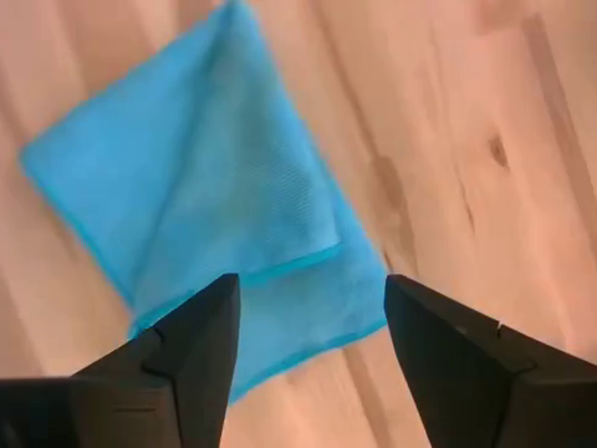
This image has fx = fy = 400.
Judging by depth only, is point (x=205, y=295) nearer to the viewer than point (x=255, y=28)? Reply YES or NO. YES
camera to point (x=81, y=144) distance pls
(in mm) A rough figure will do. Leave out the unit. 223
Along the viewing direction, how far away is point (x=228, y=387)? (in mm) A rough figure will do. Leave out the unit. 93
